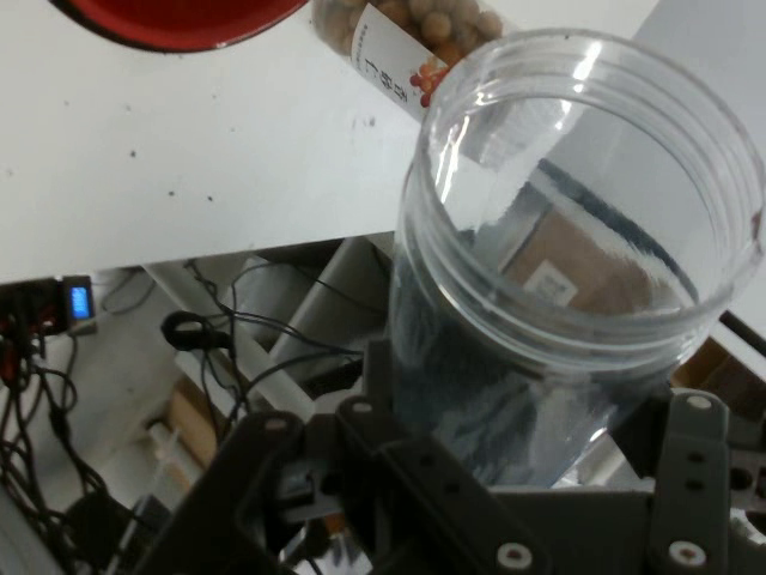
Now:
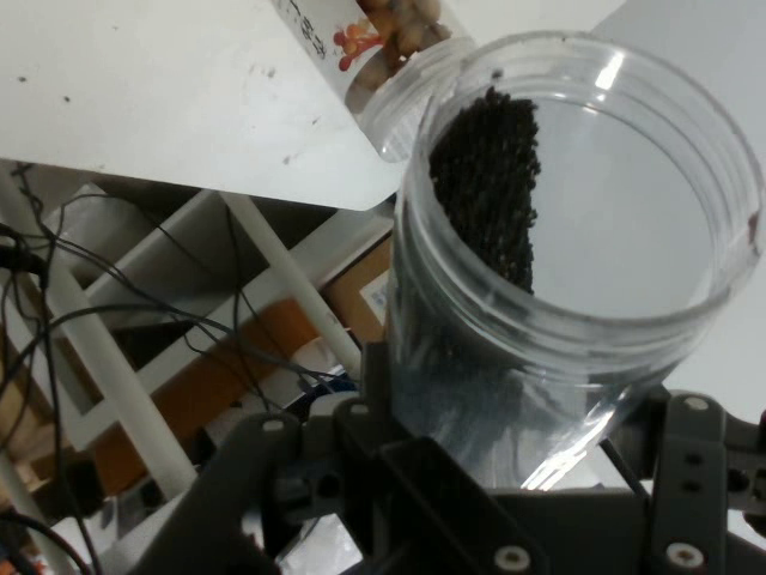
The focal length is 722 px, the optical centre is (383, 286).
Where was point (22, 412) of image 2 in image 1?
hidden
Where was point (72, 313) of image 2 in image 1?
[262, 374]
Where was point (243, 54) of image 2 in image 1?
[342, 114]
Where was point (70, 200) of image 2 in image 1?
[238, 276]
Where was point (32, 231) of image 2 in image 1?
[213, 312]
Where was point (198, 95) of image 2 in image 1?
[313, 161]
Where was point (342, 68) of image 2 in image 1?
[424, 105]
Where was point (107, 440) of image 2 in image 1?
hidden
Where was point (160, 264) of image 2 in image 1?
[327, 313]
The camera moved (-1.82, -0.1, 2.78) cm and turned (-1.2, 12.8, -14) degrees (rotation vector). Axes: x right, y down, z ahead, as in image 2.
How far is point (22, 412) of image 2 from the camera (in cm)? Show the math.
Match in image 1: hidden, so can't triangulate
Depth by eye ≈ 139.6 cm
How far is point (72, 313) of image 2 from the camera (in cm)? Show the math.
Match in image 1: (262, 374)
Lens distortion: small
With the camera's turn undone = (262, 374) rotated by (1.2, -12.8, 14) degrees = (71, 310)
Parallax in y = 310 − 313 = -3 px, too small to triangulate
Depth by eye ≈ 80.5 cm
